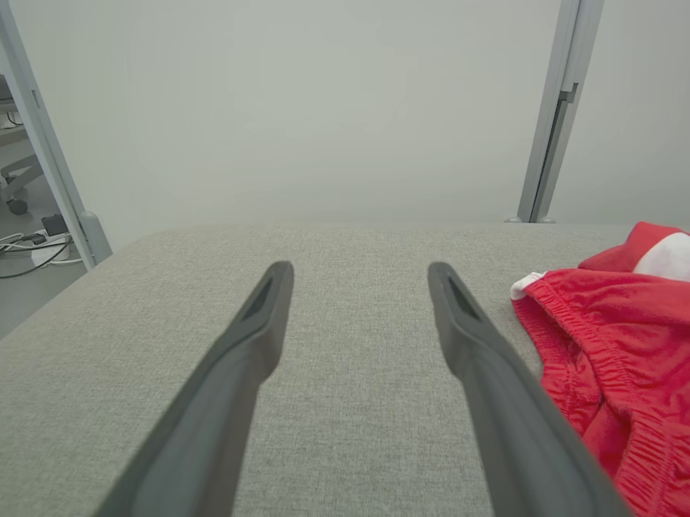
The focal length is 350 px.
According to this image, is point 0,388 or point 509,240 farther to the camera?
point 509,240

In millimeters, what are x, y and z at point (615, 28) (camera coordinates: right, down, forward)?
(447, -382, 527)

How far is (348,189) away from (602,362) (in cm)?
60.8

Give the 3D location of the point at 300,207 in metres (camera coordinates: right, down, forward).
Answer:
(-0.100, -0.114, 0.786)

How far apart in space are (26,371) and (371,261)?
11.53 inches

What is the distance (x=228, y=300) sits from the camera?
322mm

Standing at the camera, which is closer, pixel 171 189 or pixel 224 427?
pixel 224 427

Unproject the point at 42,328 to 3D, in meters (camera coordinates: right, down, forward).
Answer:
(-0.267, 0.062, 0.323)

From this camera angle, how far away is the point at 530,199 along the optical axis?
70.7 centimetres

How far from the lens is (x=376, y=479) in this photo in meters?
0.186

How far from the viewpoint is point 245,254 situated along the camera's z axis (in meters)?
0.400

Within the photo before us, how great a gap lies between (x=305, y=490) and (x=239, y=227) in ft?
1.158

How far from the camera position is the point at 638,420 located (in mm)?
152

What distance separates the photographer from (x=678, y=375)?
0.590 ft

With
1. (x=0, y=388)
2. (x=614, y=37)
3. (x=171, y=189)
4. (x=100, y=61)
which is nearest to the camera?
(x=0, y=388)

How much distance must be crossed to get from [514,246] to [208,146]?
24.96 inches

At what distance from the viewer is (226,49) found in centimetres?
63.5

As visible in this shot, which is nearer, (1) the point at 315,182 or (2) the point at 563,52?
(2) the point at 563,52

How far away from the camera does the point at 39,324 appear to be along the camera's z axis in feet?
1.084

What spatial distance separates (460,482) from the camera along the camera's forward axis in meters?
0.180

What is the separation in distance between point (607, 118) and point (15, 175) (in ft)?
8.234

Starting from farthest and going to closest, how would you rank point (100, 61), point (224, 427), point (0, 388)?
point (100, 61)
point (0, 388)
point (224, 427)

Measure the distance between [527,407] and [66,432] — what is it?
0.270 m
